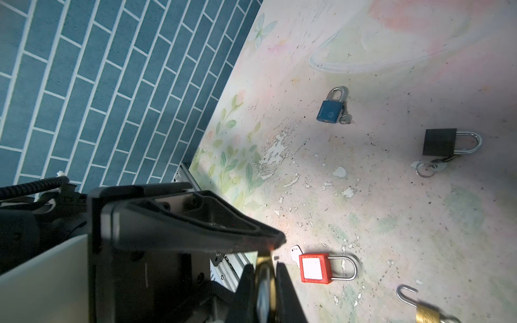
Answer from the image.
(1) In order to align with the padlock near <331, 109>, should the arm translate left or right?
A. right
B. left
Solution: A. right
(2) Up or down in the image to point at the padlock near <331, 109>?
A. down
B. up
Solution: B. up
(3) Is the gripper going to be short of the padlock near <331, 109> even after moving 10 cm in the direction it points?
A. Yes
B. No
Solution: A. Yes
